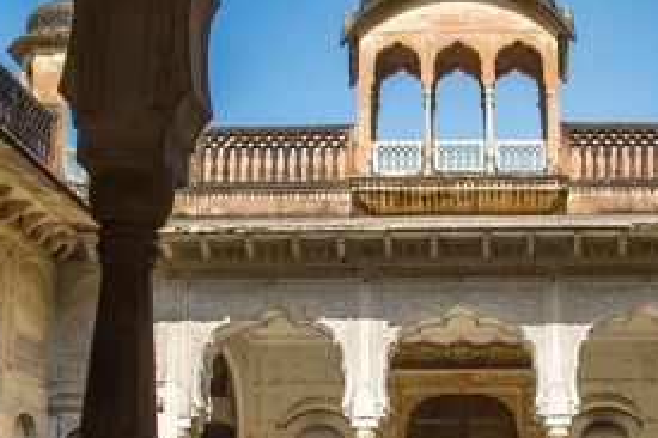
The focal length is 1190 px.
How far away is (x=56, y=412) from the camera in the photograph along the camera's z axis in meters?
15.0

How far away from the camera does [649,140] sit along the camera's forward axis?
602 inches

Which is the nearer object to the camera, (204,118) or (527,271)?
(204,118)

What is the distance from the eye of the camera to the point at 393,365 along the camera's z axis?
721 inches

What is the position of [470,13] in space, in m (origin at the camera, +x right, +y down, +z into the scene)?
(1.86, -2.70, 15.76)

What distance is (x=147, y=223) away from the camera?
16.2 ft

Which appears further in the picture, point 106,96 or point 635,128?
point 635,128

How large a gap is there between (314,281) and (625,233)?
151 inches

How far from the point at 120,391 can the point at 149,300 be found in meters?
0.41

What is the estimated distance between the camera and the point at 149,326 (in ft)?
15.9

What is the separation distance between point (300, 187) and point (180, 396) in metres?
3.05

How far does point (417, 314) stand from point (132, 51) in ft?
32.4

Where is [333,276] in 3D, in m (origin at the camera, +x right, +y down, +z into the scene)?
(0.06, 0.71, 14.77)

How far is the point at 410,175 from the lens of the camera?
49.3 ft

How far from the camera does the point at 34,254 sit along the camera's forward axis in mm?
14836

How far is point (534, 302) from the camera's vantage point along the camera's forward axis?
14411 mm

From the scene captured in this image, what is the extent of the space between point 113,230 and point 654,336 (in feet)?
47.2

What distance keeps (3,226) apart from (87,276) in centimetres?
187

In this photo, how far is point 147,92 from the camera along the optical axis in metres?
4.96

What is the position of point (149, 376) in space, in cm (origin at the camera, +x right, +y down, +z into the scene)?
(-71, 63, 485)

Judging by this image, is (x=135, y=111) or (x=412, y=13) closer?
(x=135, y=111)
